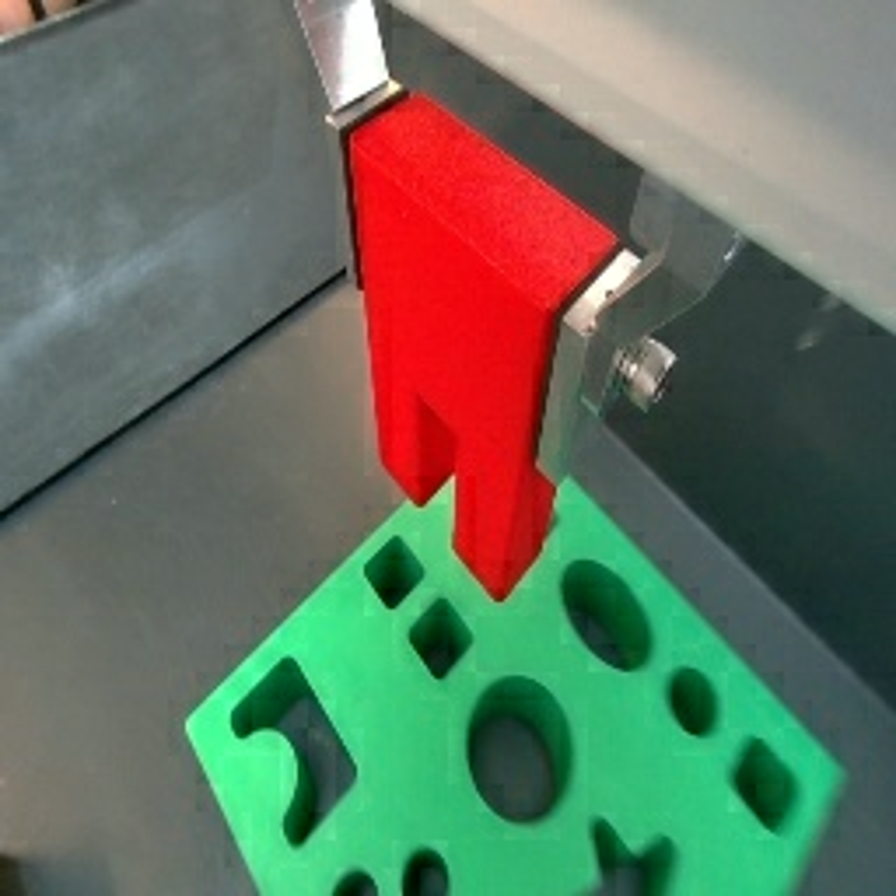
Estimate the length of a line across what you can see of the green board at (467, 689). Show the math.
Physical size ~ 28.0 cm
Endpoints: (218, 689), (764, 689)
Size in pixels = 764 - 218 = 546 px
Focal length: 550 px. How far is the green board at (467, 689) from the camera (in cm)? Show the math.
Depth = focal length * physical size / size in pixels = 550 * 28.0 / 546 = 28.2 cm
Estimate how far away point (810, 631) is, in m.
0.342
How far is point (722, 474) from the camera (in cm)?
35.7
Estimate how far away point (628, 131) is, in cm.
7.7
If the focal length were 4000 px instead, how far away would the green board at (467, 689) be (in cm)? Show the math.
Depth = focal length * physical size / size in pixels = 4000 * 28.0 / 546 = 205.1 cm
